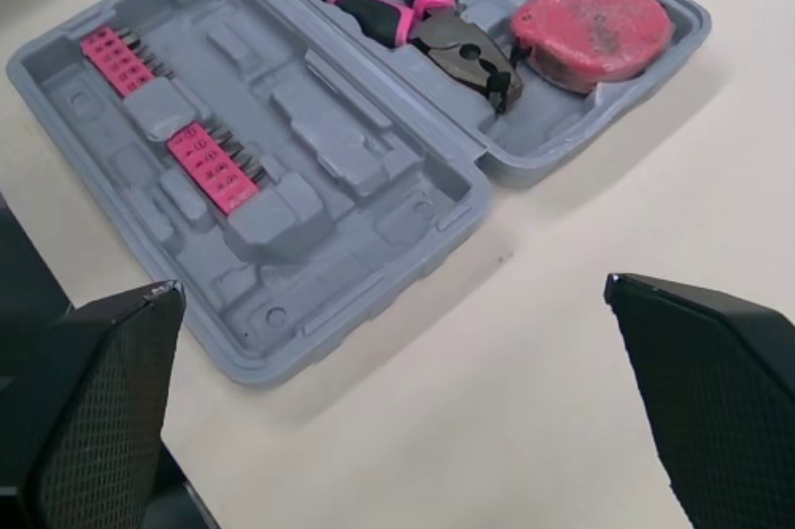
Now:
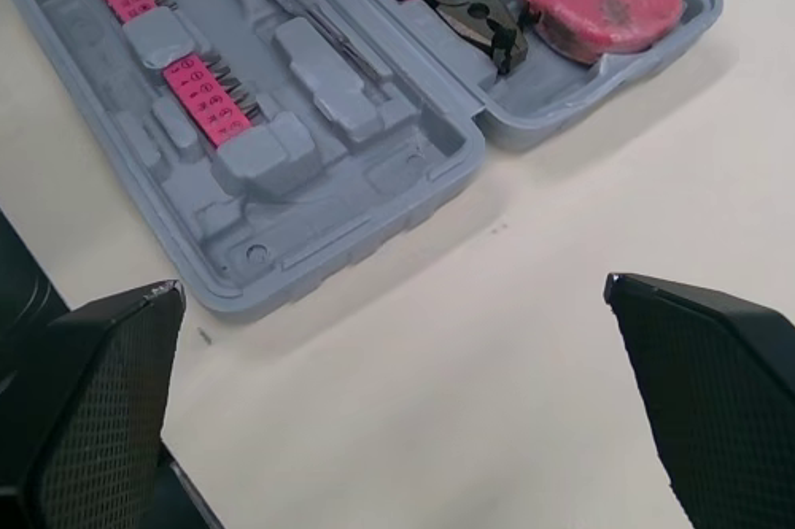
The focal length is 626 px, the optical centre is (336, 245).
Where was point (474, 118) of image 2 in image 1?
[477, 161]
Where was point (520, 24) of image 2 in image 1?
[512, 60]
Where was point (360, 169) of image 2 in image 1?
[369, 221]
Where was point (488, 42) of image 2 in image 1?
[483, 83]
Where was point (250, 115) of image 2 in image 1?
[256, 178]
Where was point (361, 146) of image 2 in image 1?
[368, 200]
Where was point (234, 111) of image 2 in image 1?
[240, 177]
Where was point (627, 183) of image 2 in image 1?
[634, 210]
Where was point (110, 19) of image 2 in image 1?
[110, 94]
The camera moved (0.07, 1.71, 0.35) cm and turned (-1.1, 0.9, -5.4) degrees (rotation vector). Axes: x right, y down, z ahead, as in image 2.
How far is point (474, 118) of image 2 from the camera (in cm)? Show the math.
In image 1: (477, 161)
Lens distortion: small
With the camera's turn undone = (477, 161) rotated by (1.1, -0.9, 5.4) degrees = (475, 162)
Parallax in y = 162 - 118 = 44 px
Pixels from centre = 162 - 245 = -83 px
Depth = (focal length * move down - pixels from centre * move ahead) / parallax = (626 * 1.71 - (-83) * 0.35) / 44 = (1070.46 - (-29.05)) / 44 = 1099.51 / 44 = 25.0 cm
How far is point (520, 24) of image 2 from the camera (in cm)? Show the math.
In image 1: (512, 60)
Lens distortion: small
With the camera's turn undone = (512, 60) rotated by (1.1, -0.9, 5.4) degrees = (520, 65)
Parallax in y = 65 - 24 = 41 px
Pixels from centre = 65 - 245 = -180 px
Depth = (focal length * move down - pixels from centre * move ahead) / parallax = (626 * 1.71 - (-180) * 0.35) / 41 = (1070.46 - (-63)) / 41 = 1133.46 / 41 = 27.6 cm
